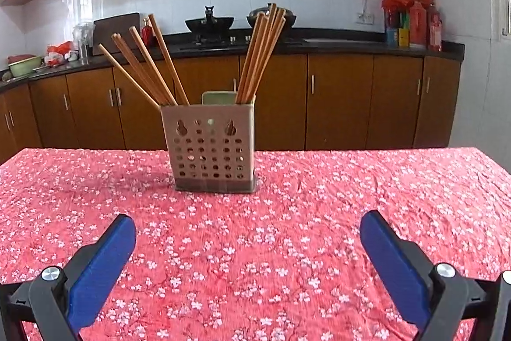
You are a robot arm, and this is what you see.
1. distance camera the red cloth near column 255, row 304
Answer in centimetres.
21.9 centimetres.
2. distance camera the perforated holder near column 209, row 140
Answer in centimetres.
36.5 centimetres.
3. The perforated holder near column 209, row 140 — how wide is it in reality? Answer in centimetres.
12.4 centimetres.
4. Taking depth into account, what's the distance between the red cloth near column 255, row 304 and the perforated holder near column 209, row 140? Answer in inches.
8.7 inches.
